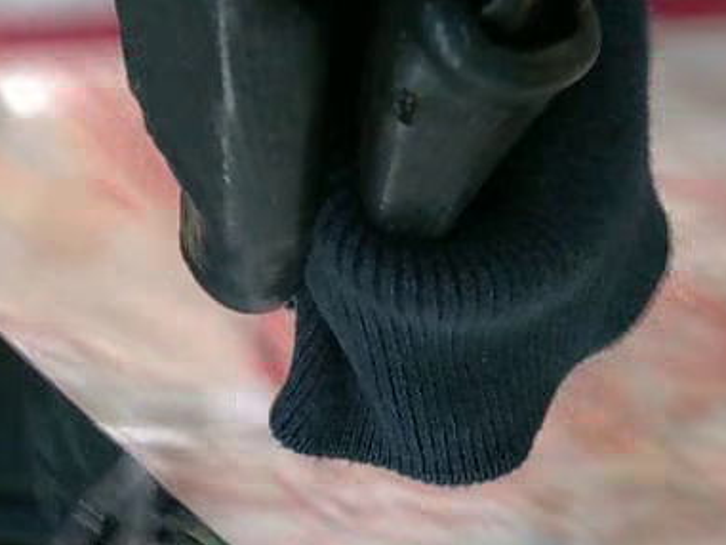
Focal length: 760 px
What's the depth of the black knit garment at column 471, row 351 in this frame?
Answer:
74 mm.
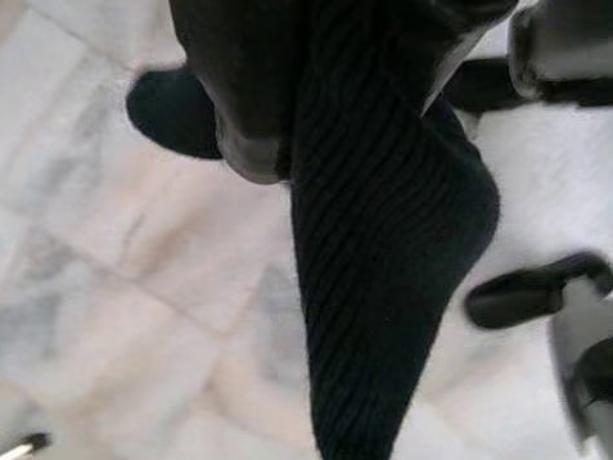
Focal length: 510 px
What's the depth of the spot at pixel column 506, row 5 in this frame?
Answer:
67 mm.
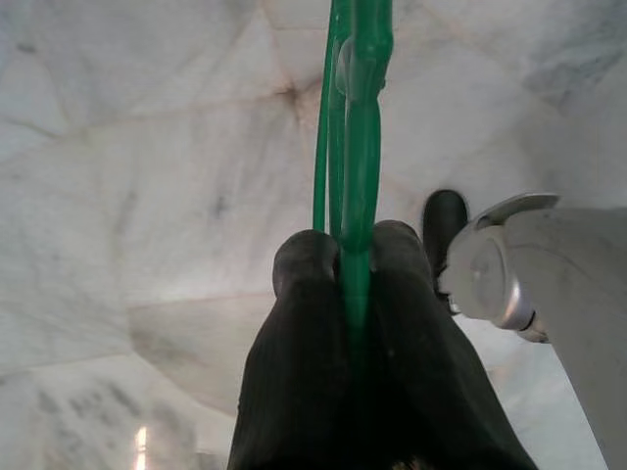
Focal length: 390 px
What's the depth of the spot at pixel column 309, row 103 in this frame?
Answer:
600 mm.
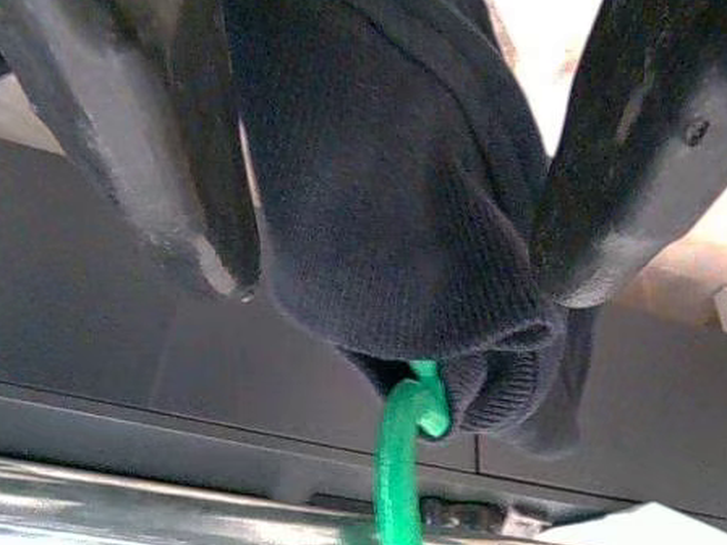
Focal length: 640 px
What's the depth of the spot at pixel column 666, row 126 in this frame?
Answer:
64 mm.
